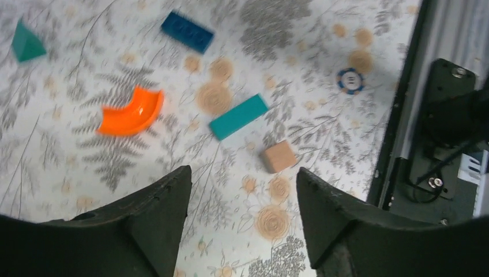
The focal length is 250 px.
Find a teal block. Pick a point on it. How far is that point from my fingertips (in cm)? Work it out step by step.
Where the fingertips would meet: pixel (242, 172), depth ≈ 14.9 cm
Teal block: pixel (247, 112), depth ≈ 31.2 cm
Forward = object depth - fingertip depth = 31.2 - 14.9 = 16.3 cm
Right of the fingertips ≈ 0.4 cm
Down from the fingertips ≈ -5.5 cm
Straight-line distance = sqrt(forward^2 + right^2 + down^2) = sqrt(16.3^2 + 0.4^2 + (-5.5)^2) = 17.2 cm
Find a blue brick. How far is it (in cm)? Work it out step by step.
Position in the image: (191, 34)
Edges: (165, 19), (209, 44)
Apparent size = sqrt((209 - 165)^2 + (44 - 19)^2) = 51 px
Physical size ≈ 6.7 cm
Distance from the camera = focal length * physical size / apparent size = 250 * 6.7 / 51 = 32.8 cm
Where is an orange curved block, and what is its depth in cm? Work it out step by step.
Position in the image: (126, 120)
Edges: (100, 133), (162, 93)
Apparent size = sqrt((162 - 100)^2 + (133 - 93)^2) = 74 px
Physical size ≈ 8.4 cm
Distance from the camera = focal length * physical size / apparent size = 250 * 8.4 / 74 = 28.4 cm
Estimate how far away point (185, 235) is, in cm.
28.9
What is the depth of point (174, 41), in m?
0.33
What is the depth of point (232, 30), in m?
0.34
